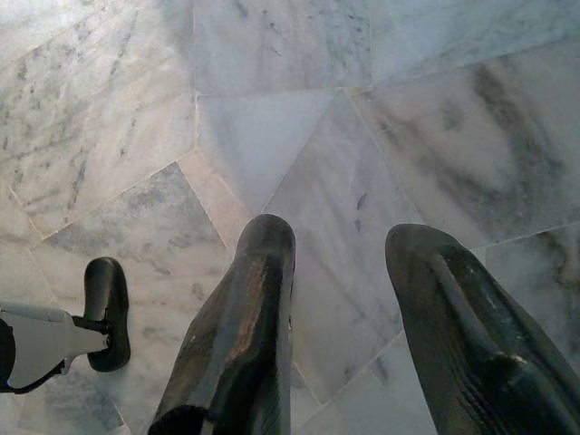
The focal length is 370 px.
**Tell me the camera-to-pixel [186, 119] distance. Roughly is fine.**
Pixel [186, 119] sits 65 cm from the camera.

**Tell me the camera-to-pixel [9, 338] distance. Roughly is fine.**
Pixel [9, 338] sits 36 cm from the camera.

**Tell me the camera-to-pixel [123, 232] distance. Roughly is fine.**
Pixel [123, 232] sits 65 cm from the camera.

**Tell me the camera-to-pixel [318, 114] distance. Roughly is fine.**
Pixel [318, 114] sits 64 cm from the camera.

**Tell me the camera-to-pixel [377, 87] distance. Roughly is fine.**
Pixel [377, 87] sits 64 cm from the camera.

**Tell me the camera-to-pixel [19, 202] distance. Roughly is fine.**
Pixel [19, 202] sits 66 cm from the camera.

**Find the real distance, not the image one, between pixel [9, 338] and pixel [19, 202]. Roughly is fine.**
A string stretched from pixel [9, 338] to pixel [19, 202] would measure 40 cm.

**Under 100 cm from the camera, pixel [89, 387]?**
yes

